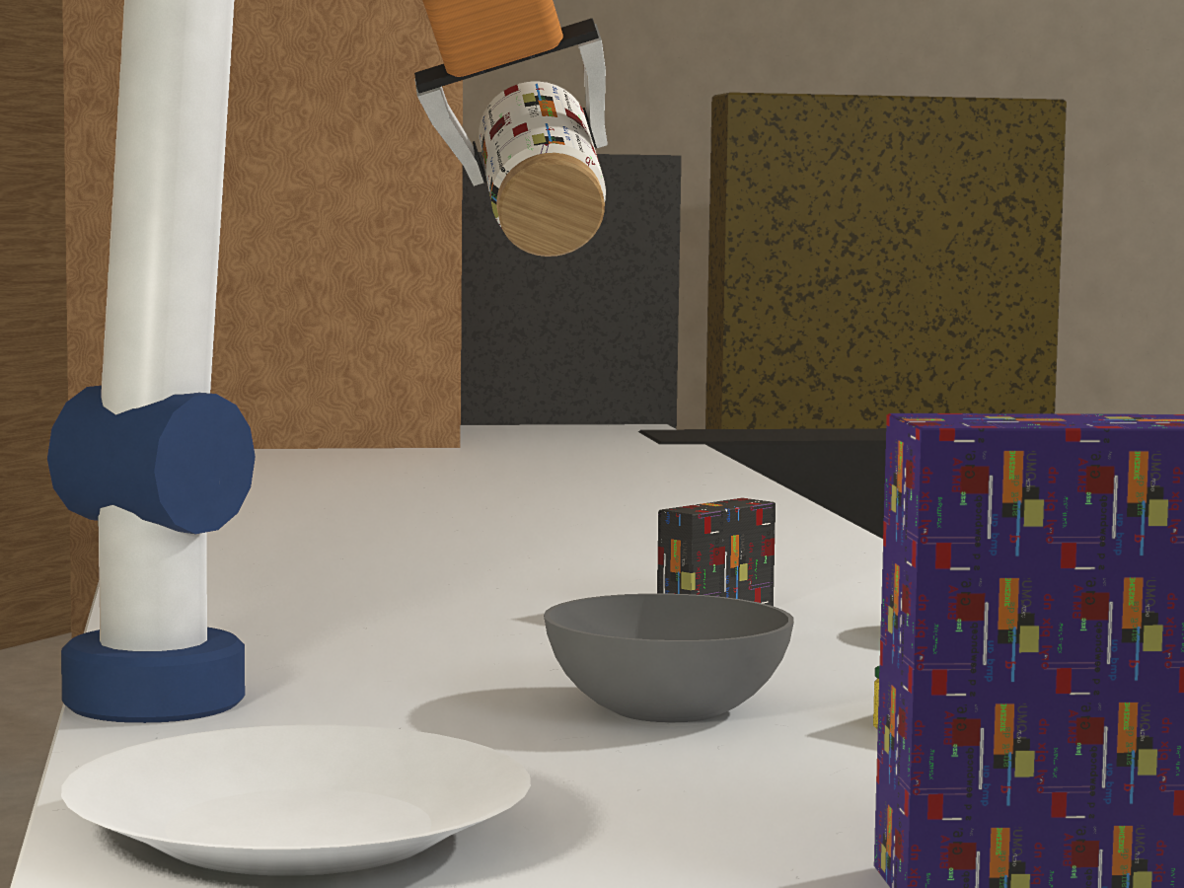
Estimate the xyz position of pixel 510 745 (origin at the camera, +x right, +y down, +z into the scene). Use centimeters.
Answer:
(-4.2, 15.4, 113.6)

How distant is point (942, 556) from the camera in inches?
34.10

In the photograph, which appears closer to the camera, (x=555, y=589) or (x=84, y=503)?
(x=84, y=503)

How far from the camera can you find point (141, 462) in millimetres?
1154

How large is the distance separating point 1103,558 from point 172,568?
528 mm

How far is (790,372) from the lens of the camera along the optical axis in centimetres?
372.2

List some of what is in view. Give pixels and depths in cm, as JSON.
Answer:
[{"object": "plate", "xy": [296, 795], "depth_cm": 102.2}, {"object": "bowl", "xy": [668, 665], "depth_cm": 114.9}]

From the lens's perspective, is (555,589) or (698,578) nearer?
(698,578)

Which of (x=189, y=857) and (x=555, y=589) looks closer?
(x=189, y=857)

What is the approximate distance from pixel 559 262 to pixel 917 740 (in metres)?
1.817

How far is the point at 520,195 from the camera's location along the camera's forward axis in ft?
4.637

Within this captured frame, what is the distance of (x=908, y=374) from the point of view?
3757 mm

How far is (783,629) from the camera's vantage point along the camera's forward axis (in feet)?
3.875

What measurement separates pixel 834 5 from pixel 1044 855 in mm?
4092

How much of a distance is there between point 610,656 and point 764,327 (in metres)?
2.583

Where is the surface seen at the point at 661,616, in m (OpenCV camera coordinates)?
(0.040, 0.099, 1.276)

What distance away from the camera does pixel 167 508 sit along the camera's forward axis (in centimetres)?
115.8

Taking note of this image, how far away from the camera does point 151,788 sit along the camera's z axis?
1.003 metres
